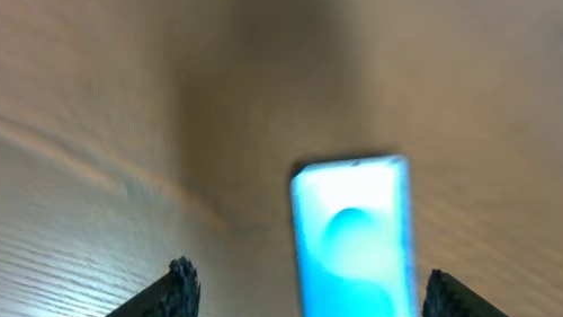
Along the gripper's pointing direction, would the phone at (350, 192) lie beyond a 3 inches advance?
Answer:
Yes.
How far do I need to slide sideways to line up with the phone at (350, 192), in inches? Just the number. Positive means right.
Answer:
+1.1
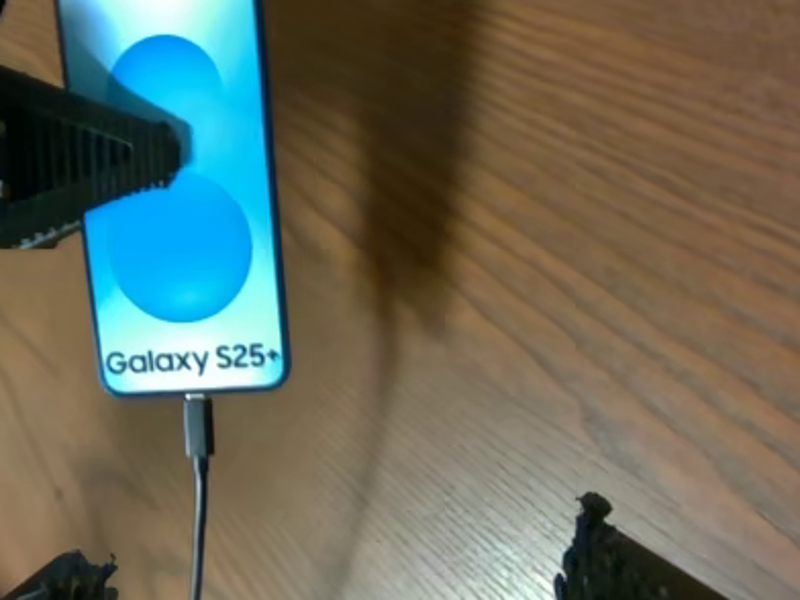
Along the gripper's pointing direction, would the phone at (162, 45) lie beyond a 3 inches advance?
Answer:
Yes.
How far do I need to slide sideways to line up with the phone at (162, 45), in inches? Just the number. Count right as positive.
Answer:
-2.0
